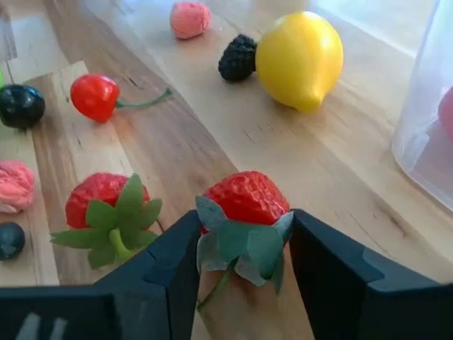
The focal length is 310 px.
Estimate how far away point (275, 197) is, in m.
0.100
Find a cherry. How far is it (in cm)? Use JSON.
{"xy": [94, 94], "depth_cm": 16.4}
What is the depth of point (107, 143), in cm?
16.5
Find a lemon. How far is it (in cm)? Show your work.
Pixel: (299, 58)
Edge pixels: (272, 97), (328, 21)
Size in pixels = sqrt((328 - 272)^2 + (97 - 21)^2) = 94 px
True size ≈ 4.5 cm
Depth = focal length * true size / size in pixels = 310 * 4.5 / 94 = 14.8 cm
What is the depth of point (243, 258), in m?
0.094
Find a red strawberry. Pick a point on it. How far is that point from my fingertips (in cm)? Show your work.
Where the fingertips would meet: pixel (249, 222), depth ≈ 10.9 cm
Red strawberry: pixel (242, 200), depth ≈ 9.7 cm
Forward = object depth - fingertip depth = 9.7 - 10.9 = -1.2 cm
Right of the fingertips ≈ -0.4 cm
Down from the fingertips ≈ -0.9 cm
Straight-line distance = sqrt(forward^2 + right^2 + down^2) = sqrt((-1.2)^2 + (-0.4)^2 + (-0.9)^2) = 1.6 cm
